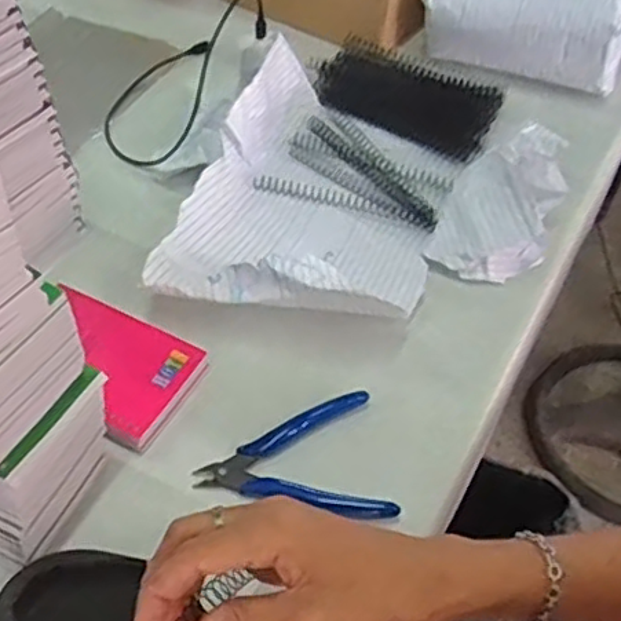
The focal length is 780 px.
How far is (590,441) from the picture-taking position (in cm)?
135.7

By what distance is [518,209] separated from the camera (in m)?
0.606

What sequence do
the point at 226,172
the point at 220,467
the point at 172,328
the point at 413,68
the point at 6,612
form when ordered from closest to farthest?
1. the point at 6,612
2. the point at 220,467
3. the point at 172,328
4. the point at 226,172
5. the point at 413,68

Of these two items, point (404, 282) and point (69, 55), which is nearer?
point (404, 282)

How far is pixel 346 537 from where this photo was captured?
0.360 m

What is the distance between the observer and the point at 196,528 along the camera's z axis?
35.9 cm

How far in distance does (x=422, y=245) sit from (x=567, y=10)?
0.267 m

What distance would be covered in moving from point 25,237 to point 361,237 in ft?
0.848

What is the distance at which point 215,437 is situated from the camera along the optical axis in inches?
19.94

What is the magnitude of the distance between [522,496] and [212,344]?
1.991ft

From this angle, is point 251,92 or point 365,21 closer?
point 251,92

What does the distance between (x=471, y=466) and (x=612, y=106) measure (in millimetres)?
395

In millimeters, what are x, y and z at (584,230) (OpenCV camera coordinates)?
(221, -64, 649)

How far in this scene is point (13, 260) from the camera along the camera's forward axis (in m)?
0.340

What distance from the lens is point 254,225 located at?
624 mm

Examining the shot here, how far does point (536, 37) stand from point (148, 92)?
1.164ft

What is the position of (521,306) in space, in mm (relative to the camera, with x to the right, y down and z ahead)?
(158, -3, 600)

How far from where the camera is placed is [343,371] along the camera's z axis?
21.19 inches

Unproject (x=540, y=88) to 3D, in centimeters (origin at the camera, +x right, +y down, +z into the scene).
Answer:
(21.4, -20.7, 75.1)

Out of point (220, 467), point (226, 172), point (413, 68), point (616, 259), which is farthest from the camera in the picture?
point (616, 259)

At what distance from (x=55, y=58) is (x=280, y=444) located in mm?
526

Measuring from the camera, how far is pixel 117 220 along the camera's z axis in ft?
2.064

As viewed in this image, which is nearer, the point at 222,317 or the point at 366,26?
the point at 222,317
